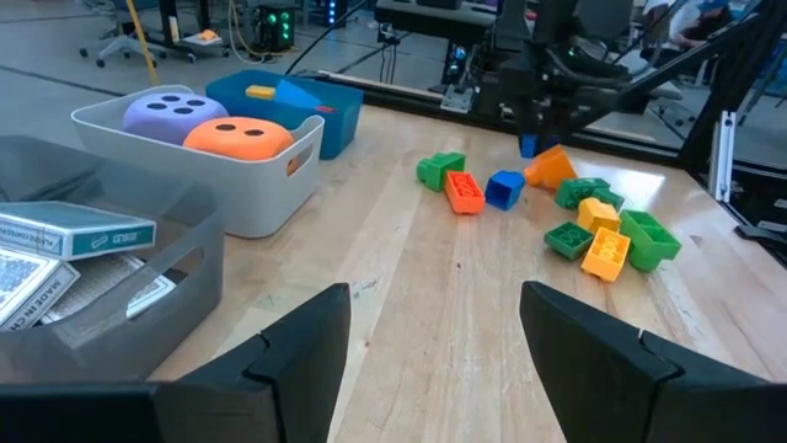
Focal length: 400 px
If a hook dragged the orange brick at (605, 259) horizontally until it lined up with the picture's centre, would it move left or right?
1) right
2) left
2
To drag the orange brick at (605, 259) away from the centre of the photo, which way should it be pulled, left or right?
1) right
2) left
1
